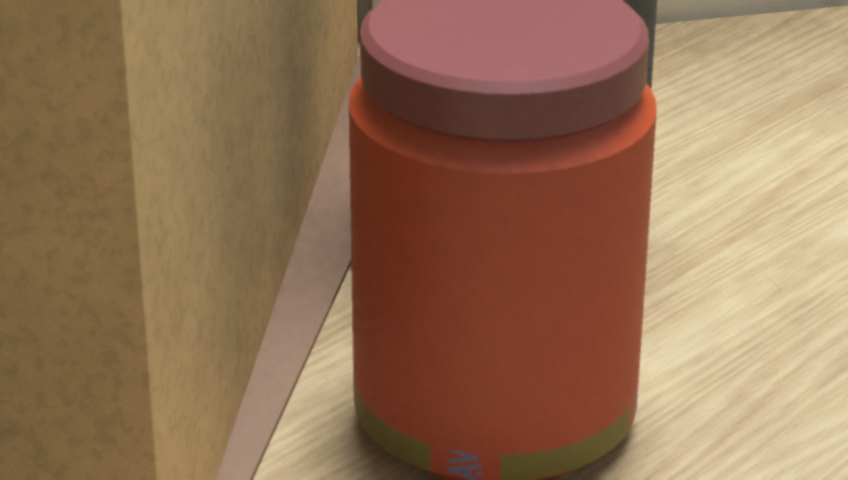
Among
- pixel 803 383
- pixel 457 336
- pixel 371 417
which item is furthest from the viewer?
pixel 803 383

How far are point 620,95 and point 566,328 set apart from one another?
0.186 feet

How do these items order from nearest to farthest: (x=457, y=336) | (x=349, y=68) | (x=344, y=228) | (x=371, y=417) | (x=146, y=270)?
(x=146, y=270) < (x=457, y=336) < (x=371, y=417) < (x=344, y=228) < (x=349, y=68)

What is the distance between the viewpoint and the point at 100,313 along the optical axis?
41.8cm

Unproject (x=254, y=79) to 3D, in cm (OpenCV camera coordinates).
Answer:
(-4.3, -4.1, 52.3)

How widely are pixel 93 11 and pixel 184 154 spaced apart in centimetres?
6.7

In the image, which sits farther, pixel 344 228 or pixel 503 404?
pixel 344 228

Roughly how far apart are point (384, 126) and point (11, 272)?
9.7 cm

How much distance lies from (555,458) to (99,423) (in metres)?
0.12

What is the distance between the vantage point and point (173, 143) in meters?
0.43

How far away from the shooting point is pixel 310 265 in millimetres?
593

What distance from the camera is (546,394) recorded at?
486 millimetres

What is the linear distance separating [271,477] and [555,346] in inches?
3.20

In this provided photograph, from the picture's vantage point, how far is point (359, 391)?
1.684ft

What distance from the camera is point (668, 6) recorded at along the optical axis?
2.445 feet

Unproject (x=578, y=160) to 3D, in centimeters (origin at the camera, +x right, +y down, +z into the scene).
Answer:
(3.4, -1.8, 45.8)

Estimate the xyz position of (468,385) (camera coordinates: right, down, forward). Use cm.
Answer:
(1.0, 3.4, 48.4)

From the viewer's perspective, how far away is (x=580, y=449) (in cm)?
49.9

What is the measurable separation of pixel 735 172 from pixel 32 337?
0.953 ft

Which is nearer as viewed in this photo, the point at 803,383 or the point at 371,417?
the point at 371,417

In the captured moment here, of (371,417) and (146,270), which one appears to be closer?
(146,270)

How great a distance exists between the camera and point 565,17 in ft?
1.57

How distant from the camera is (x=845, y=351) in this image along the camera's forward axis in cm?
55.8
